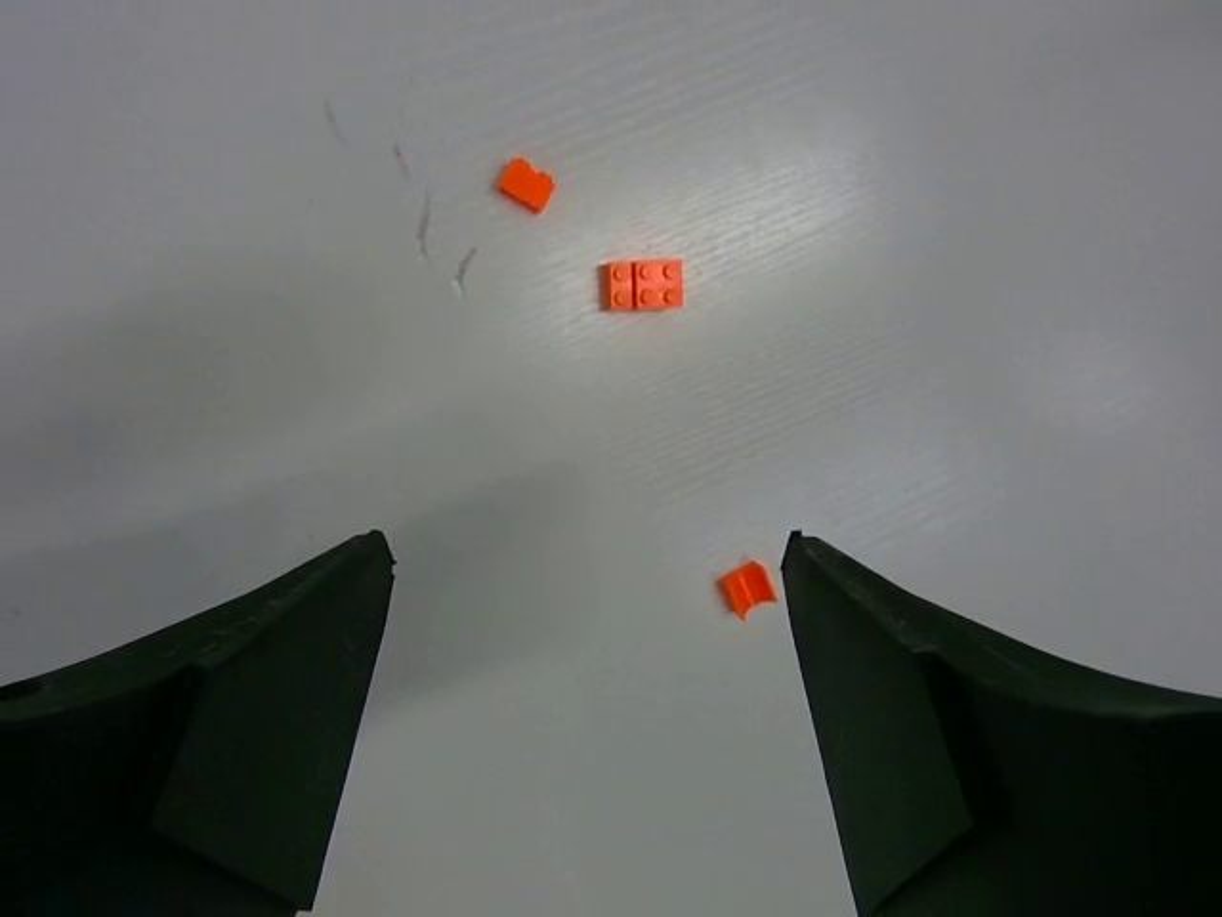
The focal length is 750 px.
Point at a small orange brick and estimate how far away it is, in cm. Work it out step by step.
Location: (526, 186)
Opposite edges: (505, 171), (549, 198)
Apparent size = √((549 - 505)² + (198 - 171)²) = 52 px
True size ≈ 1.6 cm
Distance = focal length × true size / apparent size = 750 × 1.6 / 52 = 23.1 cm
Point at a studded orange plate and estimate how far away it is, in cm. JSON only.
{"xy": [644, 283], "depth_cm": 24.7}
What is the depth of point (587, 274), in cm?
25.1
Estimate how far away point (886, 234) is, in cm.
27.4
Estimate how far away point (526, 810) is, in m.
0.281
